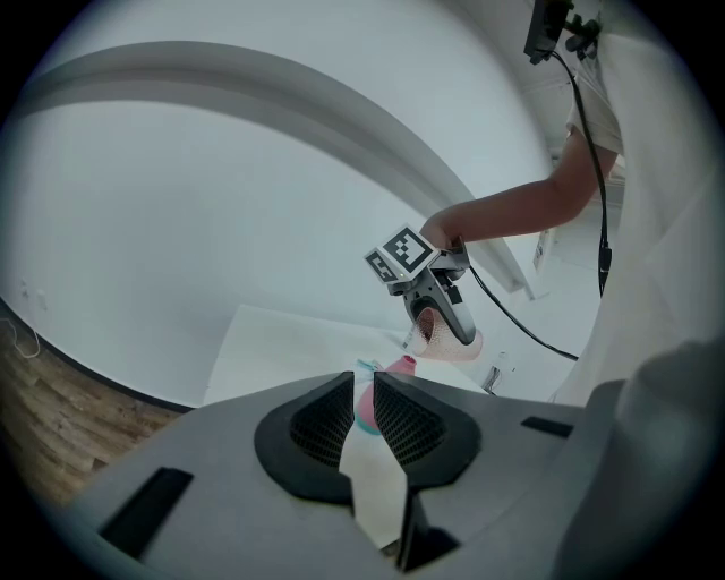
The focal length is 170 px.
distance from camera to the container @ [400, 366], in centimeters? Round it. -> The container @ [400, 366] is at a depth of 27 cm.
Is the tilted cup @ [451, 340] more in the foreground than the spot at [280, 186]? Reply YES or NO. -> YES.
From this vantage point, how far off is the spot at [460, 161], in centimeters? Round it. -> The distance from the camera to the spot at [460, 161] is 55 cm.
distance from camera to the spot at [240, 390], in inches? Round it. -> The distance between the lens and the spot at [240, 390] is 9 in.
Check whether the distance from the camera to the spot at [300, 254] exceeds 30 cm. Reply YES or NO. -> YES.
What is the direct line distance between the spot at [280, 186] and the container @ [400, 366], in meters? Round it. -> In the real scene, the spot at [280, 186] and the container @ [400, 366] are separated by 0.61 m, point to point.
